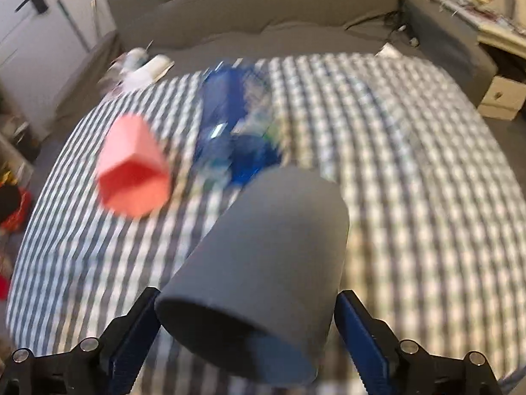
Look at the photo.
(1) Horizontal direction for moving the grey cup to the cloth near 443,259? (left/right)
Solution: Right
(2) I'm curious, is the grey cup wider than 30 mm? Yes or no?
Solution: Yes
(3) When the cloth near 443,259 is moved over to the grey cup, does it end up farther from the camera or closer to it?
Solution: Closer
